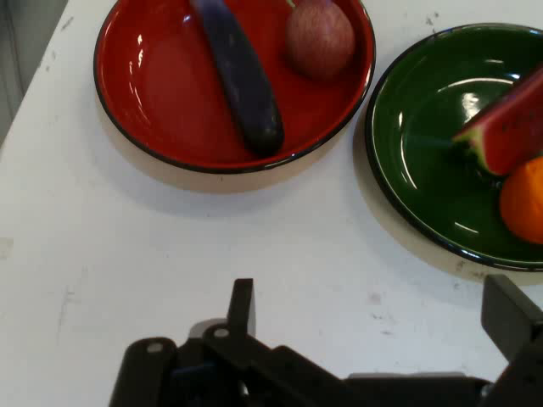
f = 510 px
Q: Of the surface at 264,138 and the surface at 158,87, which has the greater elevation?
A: The surface at 264,138
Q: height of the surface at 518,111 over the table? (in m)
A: About 0.078 metres
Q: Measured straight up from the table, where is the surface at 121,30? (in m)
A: About 0.026 metres
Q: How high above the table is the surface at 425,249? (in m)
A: About 0.000 metres
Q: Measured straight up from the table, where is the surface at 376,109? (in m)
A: About 0.030 metres
